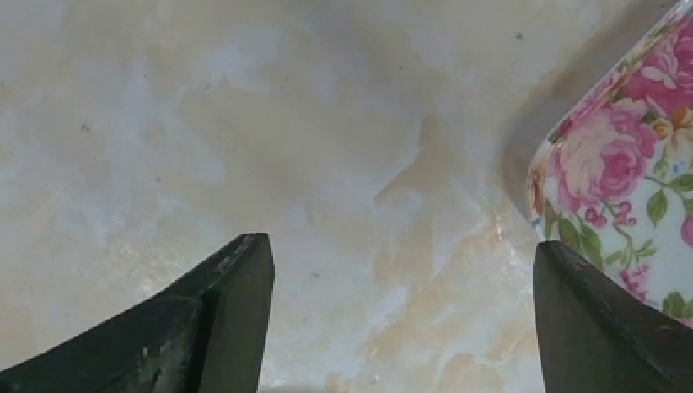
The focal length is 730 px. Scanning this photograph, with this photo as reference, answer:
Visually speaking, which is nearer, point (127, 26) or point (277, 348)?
point (127, 26)

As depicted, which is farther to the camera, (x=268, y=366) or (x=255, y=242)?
(x=268, y=366)

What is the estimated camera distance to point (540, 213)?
0.660 feet

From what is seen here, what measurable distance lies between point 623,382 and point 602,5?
12.8cm

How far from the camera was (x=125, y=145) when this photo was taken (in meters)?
0.20

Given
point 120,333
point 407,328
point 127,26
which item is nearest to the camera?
point 120,333

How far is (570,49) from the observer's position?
0.19 metres

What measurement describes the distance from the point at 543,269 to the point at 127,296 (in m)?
0.12

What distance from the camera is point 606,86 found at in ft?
0.62

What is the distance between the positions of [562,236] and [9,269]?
0.15m

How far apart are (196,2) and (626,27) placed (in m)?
0.11

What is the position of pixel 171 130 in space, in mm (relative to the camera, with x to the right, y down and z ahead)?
(-46, -17, 195)

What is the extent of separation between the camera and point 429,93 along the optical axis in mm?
193

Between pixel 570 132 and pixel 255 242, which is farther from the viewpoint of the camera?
pixel 570 132

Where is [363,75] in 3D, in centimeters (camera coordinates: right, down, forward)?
(0.5, -3.2, 19.1)

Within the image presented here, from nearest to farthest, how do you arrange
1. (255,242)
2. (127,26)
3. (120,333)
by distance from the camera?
(120,333)
(255,242)
(127,26)

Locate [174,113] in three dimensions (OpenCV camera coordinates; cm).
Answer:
(-4.5, -2.2, 19.4)

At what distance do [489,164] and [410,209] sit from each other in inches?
0.99

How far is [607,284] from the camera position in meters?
0.11

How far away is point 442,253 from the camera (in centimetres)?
20.5

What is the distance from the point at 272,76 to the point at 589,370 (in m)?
0.12

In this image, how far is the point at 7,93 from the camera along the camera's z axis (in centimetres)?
19.2

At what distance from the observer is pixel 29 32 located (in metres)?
0.19
